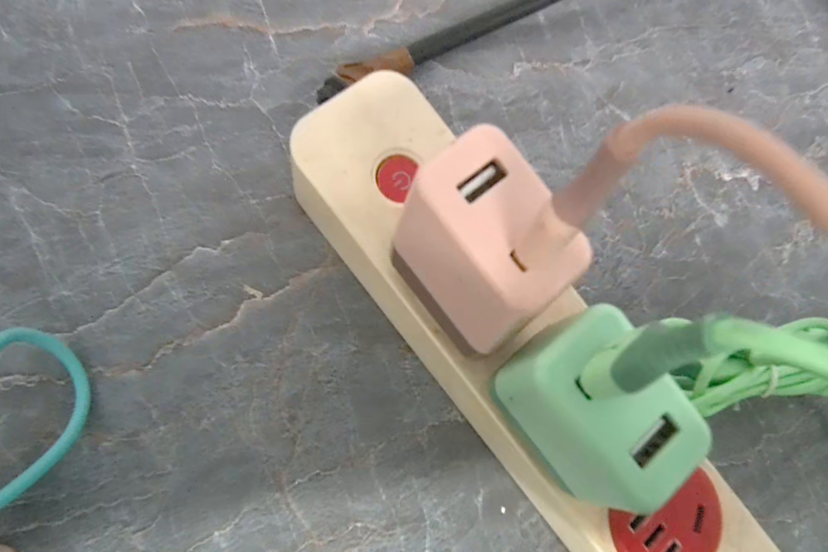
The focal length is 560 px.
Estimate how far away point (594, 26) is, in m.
0.234
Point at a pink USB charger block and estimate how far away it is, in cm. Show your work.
Location: (481, 194)
Opposite edges: (423, 166), (538, 311)
Apparent span = sqrt((538 - 423)^2 + (311 - 166)^2) = 185 px
Actual span ≈ 3.8 cm
Depth = focal length * actual span / apparent span = 560 * 3.8 / 185 = 11.5 cm
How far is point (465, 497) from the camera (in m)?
0.186
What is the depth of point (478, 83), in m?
0.216
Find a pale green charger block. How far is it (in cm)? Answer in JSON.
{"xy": [586, 437], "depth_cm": 11.8}
